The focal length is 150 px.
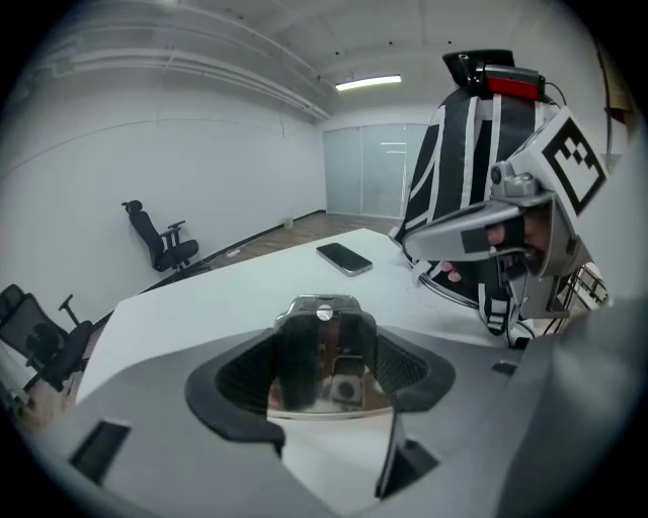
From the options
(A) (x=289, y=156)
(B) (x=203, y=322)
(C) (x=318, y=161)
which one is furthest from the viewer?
(C) (x=318, y=161)

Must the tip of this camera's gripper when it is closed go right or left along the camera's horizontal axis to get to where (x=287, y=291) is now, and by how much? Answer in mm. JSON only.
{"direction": "left", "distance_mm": 79}

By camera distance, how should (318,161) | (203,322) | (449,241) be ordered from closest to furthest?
(449,241)
(203,322)
(318,161)

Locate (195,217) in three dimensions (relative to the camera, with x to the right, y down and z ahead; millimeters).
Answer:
(-1845, -577, 1816)

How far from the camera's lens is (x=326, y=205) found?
4755 millimetres

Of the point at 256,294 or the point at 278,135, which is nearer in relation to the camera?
the point at 256,294

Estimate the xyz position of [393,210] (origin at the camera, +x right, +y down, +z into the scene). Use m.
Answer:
(1.892, -1.222, 3.780)

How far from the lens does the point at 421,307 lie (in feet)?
0.77

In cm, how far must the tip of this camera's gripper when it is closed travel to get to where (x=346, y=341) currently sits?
3.7

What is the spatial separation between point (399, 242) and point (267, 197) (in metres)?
3.17

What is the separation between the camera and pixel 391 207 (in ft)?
12.40

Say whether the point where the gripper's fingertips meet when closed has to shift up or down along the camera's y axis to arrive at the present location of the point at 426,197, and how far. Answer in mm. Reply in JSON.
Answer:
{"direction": "up", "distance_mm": 168}

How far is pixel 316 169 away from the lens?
165.52 inches

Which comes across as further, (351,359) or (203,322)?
(203,322)

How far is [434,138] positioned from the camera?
8.13 inches

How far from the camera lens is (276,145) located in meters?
2.82

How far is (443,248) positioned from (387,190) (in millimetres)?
4272

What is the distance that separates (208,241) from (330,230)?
7.529ft

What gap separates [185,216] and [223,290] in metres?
2.28

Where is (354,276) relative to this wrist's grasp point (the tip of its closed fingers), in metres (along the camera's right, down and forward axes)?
(0.063, -0.009, 0.220)

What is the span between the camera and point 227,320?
22.9cm

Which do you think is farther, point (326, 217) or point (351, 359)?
point (326, 217)

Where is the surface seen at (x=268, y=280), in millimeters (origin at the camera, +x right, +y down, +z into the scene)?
(-122, 55, 333)

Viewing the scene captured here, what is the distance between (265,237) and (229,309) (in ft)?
9.57

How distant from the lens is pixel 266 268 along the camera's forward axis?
1.248 ft

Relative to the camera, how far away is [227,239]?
7.744 feet

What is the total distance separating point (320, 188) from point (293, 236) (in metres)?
2.43
